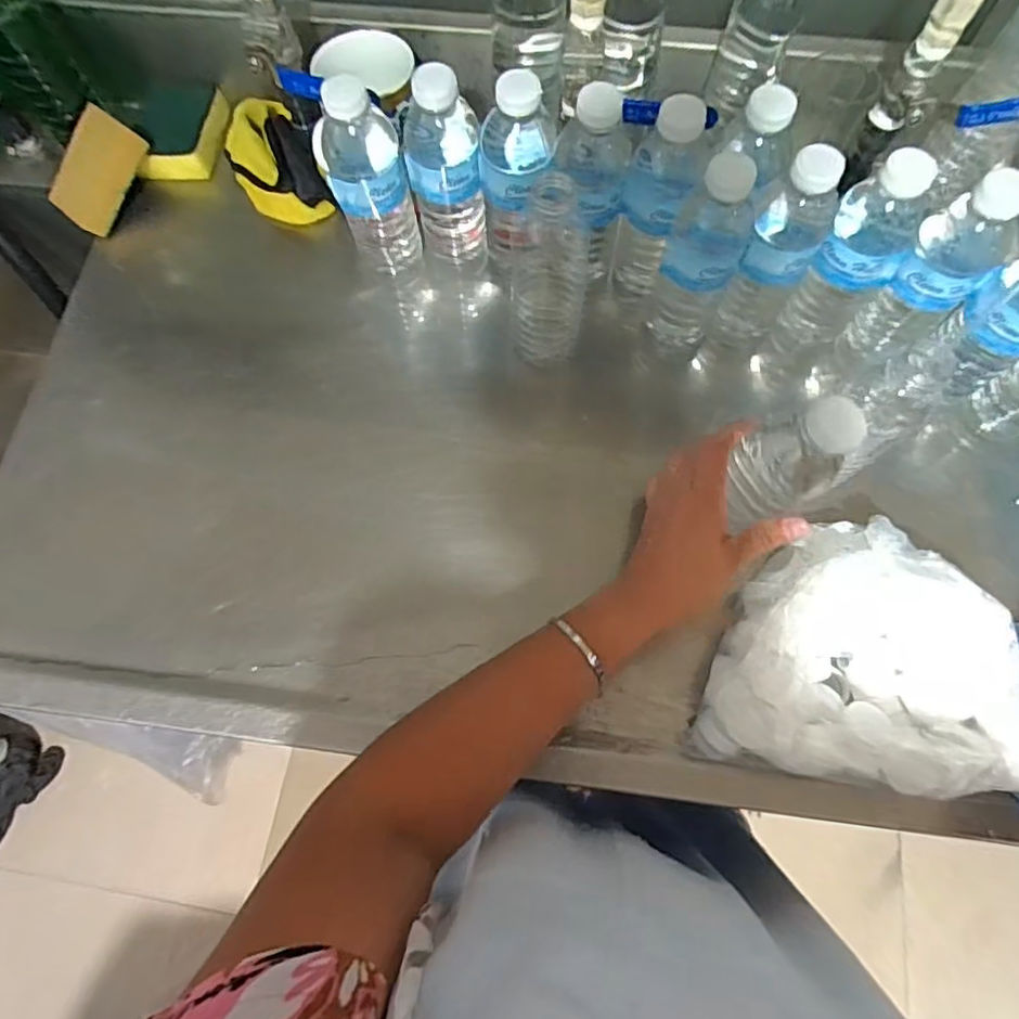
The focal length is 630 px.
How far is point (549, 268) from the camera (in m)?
0.473
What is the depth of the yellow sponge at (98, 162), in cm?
60.9
